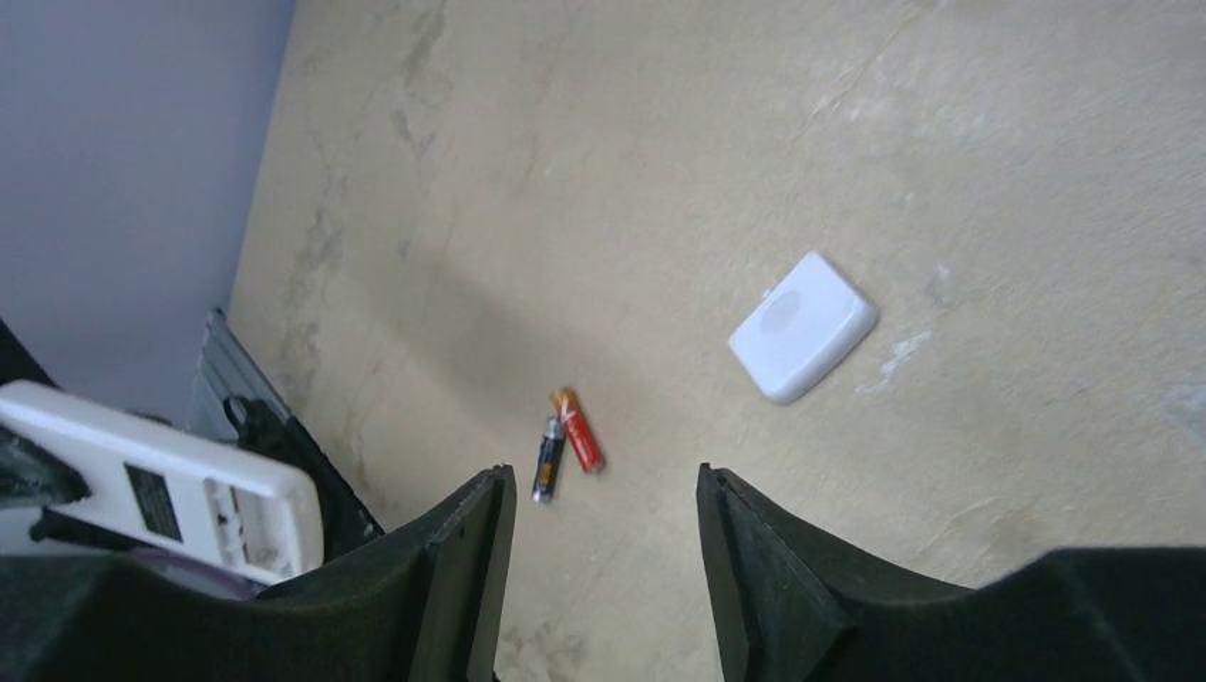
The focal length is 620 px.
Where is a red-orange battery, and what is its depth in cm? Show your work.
Location: (566, 405)
Edge pixels: (560, 390), (596, 471)
Size in pixels = √((596 − 560)² + (471 − 390)²) = 89 px
Actual size ≈ 4.3 cm
Depth = focal length × actual size ÷ size in pixels = 620 × 4.3 ÷ 89 = 30.0 cm
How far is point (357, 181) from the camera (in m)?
0.48
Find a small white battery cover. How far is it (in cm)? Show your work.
Location: (809, 323)
Edge pixels: (752, 378), (848, 283)
Size in pixels = √((848 − 752)² + (378 − 283)²) = 135 px
Actual size ≈ 4.9 cm
Depth = focal length × actual size ÷ size in pixels = 620 × 4.9 ÷ 135 = 22.5 cm
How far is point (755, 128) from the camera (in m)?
0.25
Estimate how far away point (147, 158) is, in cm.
60.2
